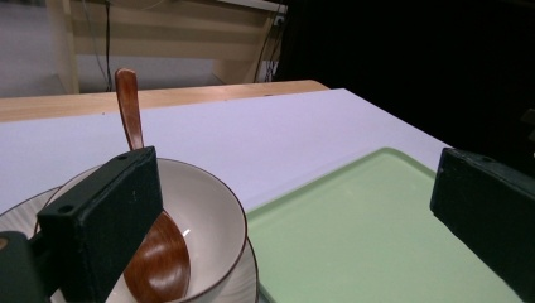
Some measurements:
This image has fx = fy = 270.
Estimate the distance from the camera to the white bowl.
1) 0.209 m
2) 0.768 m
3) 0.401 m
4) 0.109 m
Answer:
1)
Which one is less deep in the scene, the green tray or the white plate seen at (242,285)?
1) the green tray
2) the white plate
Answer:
2)
